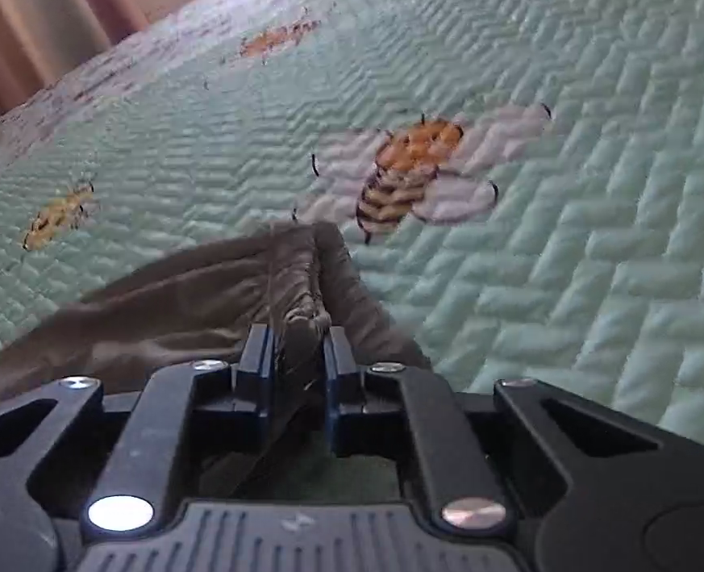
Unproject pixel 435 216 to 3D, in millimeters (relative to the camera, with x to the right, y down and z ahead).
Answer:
(35, -28, 249)

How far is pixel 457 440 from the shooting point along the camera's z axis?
77mm

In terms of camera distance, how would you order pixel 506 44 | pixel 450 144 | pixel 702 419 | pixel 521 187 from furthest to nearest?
pixel 506 44 → pixel 450 144 → pixel 521 187 → pixel 702 419

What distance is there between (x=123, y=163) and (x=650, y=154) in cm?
45.7

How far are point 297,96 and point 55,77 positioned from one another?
2.05 meters

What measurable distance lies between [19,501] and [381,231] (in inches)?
8.49

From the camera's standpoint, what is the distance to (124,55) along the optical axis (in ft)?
3.86

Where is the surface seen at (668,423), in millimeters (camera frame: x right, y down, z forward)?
(79, 37, 134)

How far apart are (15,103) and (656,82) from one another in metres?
2.42

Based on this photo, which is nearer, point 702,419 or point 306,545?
point 306,545

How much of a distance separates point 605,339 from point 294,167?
0.752ft

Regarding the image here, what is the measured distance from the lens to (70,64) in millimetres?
2050

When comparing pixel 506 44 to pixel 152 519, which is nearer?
pixel 152 519

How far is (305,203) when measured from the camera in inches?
12.14

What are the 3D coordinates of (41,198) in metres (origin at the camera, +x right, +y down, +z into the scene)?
(-0.326, -0.085, 0.569)

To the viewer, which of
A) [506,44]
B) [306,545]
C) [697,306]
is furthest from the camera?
[506,44]

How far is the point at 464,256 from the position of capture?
0.22m

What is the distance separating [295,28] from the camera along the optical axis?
61.9 centimetres

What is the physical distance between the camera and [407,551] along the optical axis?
0.06 meters

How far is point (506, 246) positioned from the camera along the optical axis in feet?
0.70

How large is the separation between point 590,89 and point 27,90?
234.7 centimetres

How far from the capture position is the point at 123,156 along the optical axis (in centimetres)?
54.0

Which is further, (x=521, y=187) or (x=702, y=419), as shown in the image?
(x=521, y=187)
